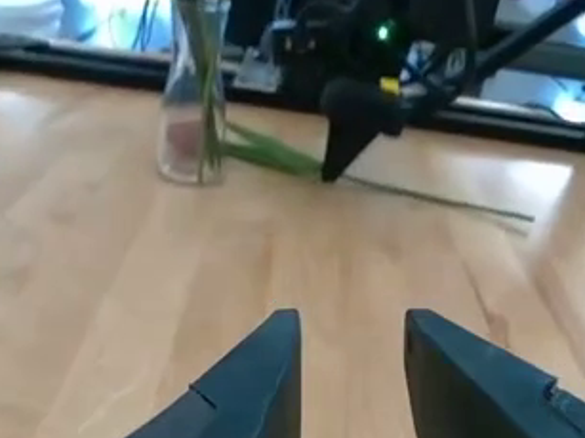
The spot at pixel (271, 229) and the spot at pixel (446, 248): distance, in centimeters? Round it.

~14 cm

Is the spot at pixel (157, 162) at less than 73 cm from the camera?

Yep

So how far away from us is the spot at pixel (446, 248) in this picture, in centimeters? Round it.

~47 cm

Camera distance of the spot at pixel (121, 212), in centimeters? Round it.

~45 cm

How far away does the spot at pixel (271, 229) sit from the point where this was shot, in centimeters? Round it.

~46 cm

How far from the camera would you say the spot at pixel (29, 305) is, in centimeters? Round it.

~34 cm

